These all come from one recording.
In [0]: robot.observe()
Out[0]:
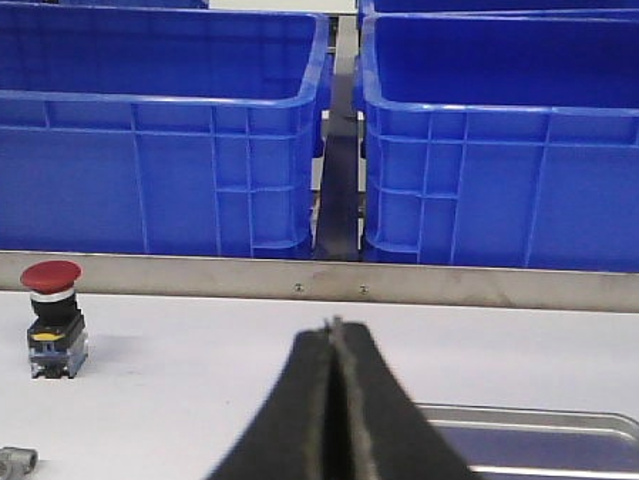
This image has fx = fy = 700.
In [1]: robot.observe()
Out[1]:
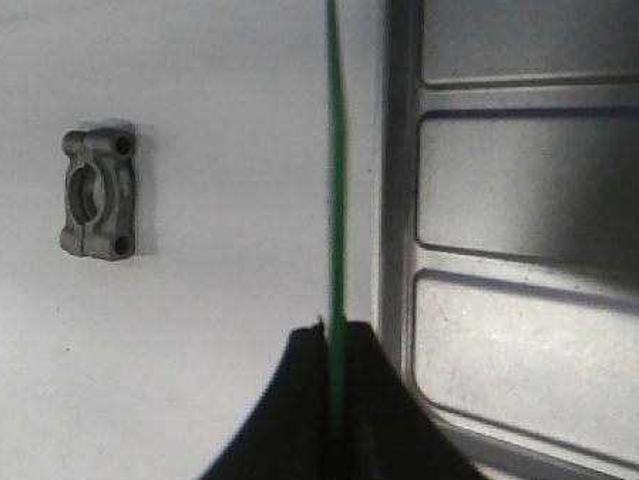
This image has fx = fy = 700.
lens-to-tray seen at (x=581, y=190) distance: 16.4 centimeters
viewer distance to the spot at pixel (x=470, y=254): 18.5 centimeters
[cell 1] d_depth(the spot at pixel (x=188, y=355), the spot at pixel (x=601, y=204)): 11.2 centimeters
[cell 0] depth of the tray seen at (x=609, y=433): 44.4 centimeters
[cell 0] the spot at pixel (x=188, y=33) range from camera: 81.2 centimeters
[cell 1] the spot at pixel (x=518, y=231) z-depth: 17.5 centimeters
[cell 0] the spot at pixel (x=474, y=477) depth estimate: 7.3 centimeters
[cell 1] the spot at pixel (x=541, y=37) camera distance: 16.6 centimeters
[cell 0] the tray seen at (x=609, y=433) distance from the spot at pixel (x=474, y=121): 23.5 centimeters
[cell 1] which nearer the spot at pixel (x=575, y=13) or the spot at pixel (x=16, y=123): The spot at pixel (x=575, y=13)
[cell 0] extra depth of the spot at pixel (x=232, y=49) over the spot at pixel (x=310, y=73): 21.3 centimeters
